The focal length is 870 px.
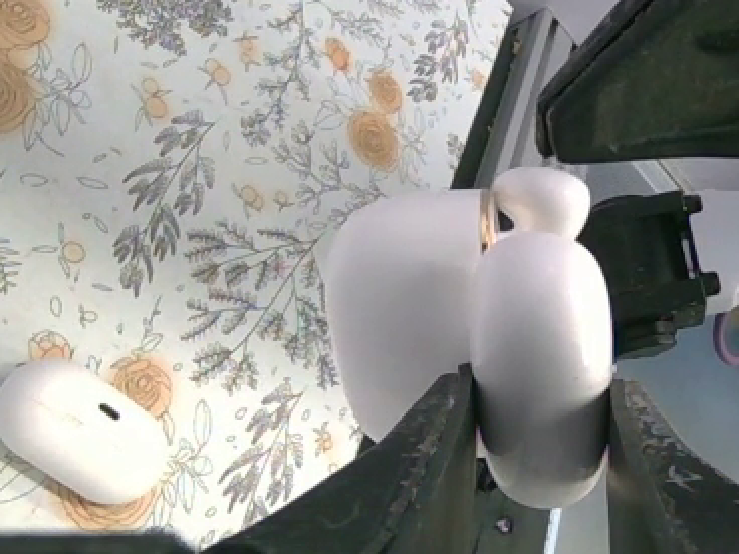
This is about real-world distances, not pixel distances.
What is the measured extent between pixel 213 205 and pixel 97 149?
59mm

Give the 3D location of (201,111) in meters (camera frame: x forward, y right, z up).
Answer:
(0.463, -0.081, 0.084)

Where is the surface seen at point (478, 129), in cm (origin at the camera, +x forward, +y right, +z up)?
(62.2, 8.0, 10.6)

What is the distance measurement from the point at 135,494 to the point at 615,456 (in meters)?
0.282

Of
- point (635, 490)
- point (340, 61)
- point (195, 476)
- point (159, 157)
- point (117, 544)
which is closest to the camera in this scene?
point (117, 544)

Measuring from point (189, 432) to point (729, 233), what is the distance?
0.287m

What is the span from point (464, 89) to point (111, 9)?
259 mm

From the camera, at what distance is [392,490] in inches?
3.68

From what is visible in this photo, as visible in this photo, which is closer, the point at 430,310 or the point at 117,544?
the point at 117,544

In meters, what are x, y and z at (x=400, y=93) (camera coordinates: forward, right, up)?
(0.573, 0.022, 0.120)

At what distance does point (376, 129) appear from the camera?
546 mm

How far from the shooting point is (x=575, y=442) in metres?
0.132

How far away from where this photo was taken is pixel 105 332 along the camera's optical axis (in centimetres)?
39.4

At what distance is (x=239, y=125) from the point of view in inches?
18.79

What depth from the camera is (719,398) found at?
742 mm

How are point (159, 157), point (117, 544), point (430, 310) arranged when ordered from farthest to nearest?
1. point (159, 157)
2. point (430, 310)
3. point (117, 544)

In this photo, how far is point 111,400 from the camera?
36.0 cm

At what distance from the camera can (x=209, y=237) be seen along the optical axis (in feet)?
1.452

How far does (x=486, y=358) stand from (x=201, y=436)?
0.970ft

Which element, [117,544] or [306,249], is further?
[306,249]

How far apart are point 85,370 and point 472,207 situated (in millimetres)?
256

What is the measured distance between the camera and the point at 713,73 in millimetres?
158
